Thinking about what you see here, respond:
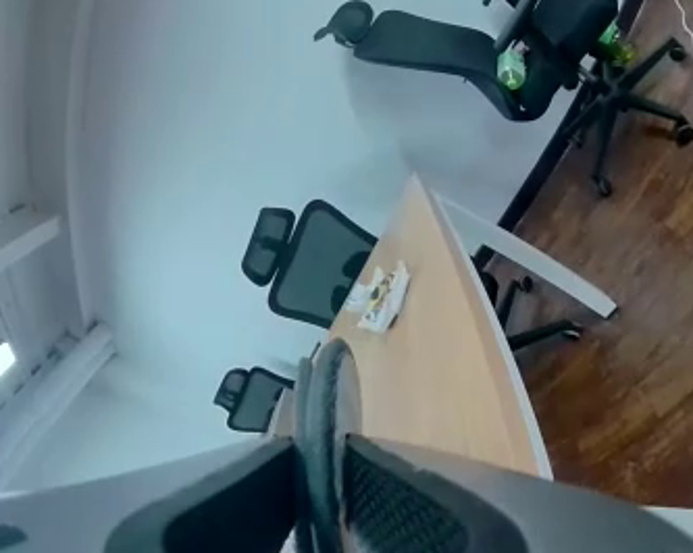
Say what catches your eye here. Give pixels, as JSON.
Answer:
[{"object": "slipper", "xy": [317, 387]}]

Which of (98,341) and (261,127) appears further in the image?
(98,341)

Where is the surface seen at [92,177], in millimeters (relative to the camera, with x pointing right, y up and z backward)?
(-1897, 772, -1898)

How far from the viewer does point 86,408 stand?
2.335 m

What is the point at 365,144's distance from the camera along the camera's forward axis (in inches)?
59.37

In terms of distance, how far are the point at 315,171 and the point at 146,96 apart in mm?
1173

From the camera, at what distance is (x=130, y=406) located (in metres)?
2.576

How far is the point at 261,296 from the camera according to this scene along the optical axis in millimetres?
2140

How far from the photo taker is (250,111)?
1526 mm

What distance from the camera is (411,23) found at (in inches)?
40.70

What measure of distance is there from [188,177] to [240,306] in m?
0.983

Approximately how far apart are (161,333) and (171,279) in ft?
2.409

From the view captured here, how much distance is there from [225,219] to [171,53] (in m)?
1.049

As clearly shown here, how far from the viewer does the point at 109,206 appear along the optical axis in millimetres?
2016

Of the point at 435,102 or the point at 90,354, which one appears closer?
the point at 435,102

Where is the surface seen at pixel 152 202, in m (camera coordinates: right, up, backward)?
(-1.344, 0.531, -1.941)

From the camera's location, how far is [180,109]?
1.578 metres
